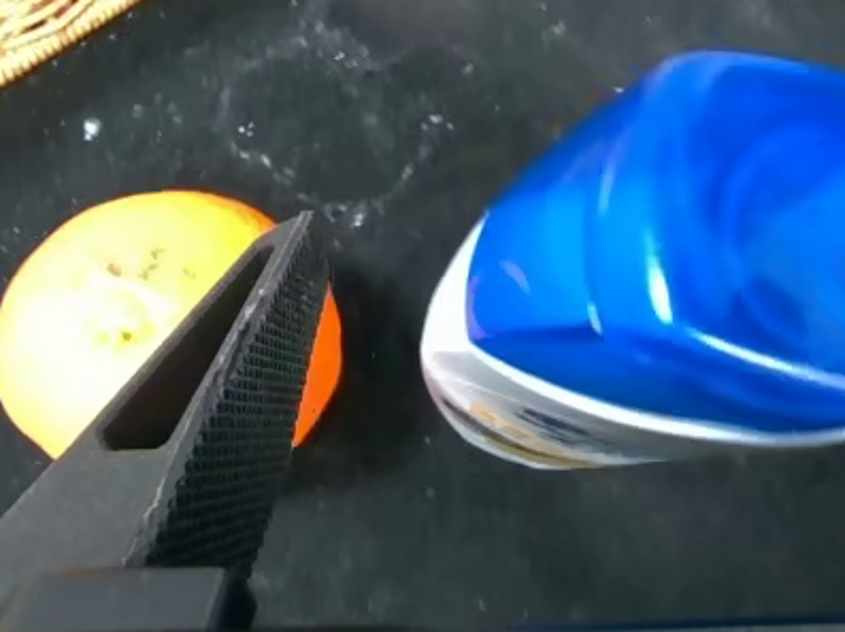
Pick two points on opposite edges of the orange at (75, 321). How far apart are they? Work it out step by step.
Actual size ≈ 5.8 cm
Opposite edges: (2, 401), (195, 192)
Apparent size = √((195 - 2)² + (401 - 192)²) = 284 px
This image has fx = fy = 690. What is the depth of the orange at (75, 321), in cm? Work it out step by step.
Depth = focal length × actual size / apparent size = 690 × 5.8 / 284 = 14.1 cm
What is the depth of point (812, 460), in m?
0.216
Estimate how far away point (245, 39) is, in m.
0.240
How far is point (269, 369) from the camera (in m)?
0.097
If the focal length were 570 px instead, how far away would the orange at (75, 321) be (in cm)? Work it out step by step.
Depth = focal length × actual size / apparent size = 570 × 5.8 / 284 = 11.6 cm
